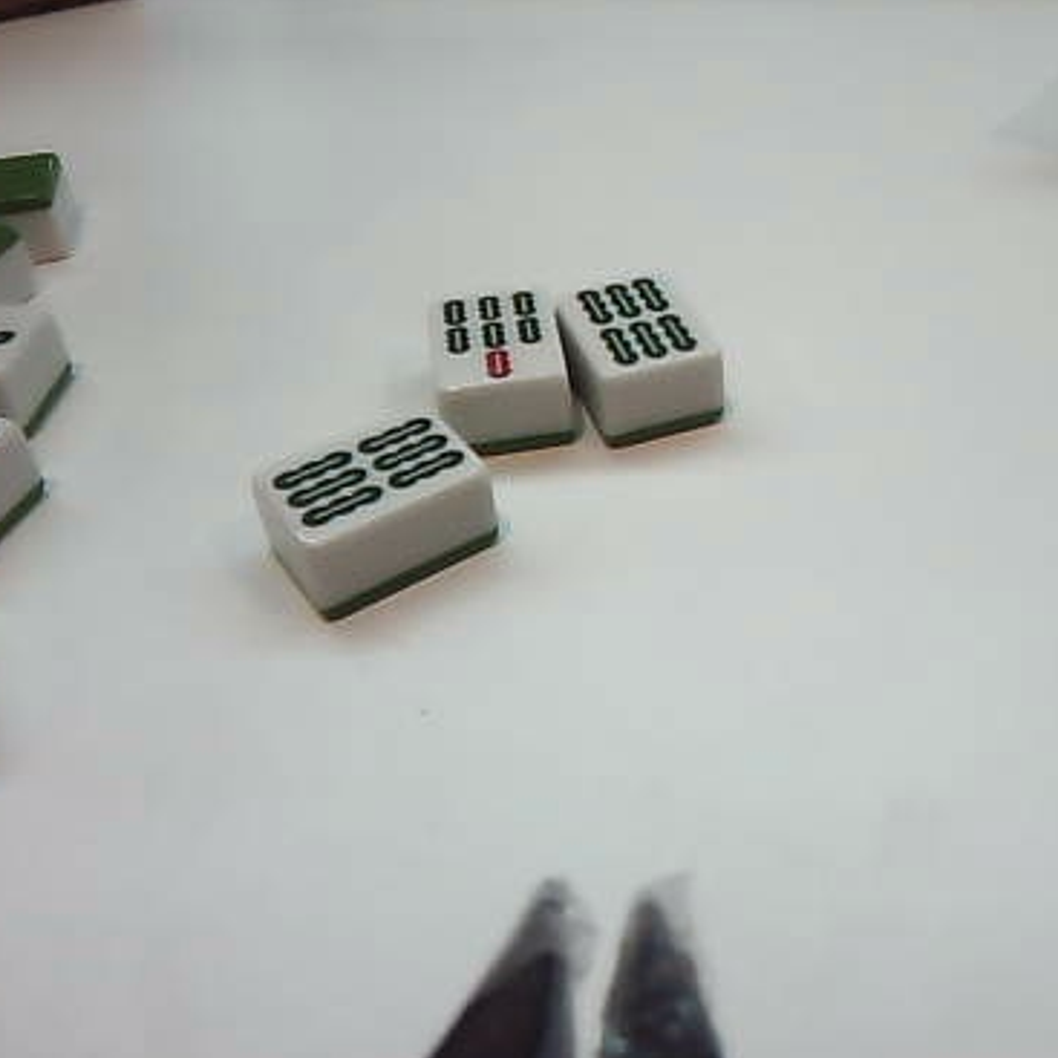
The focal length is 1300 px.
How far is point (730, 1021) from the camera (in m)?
0.213
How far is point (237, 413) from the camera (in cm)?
35.4
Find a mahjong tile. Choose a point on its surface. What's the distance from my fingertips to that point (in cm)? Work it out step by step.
Where the fingertips would meet: at (594, 957), depth ≈ 9.5 cm
Mahjong tile: at (387, 503), depth ≈ 28.7 cm
Forward = object depth - fingertip depth = 28.7 - 9.5 = 19.2 cm
Right of the fingertips ≈ -6.4 cm
Down from the fingertips ≈ -2.3 cm
Total distance = √(forward² + right² + down²) = √(19.2² + (-6.4)² + (-2.3)²) = 20.4 cm
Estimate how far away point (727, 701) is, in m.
0.267
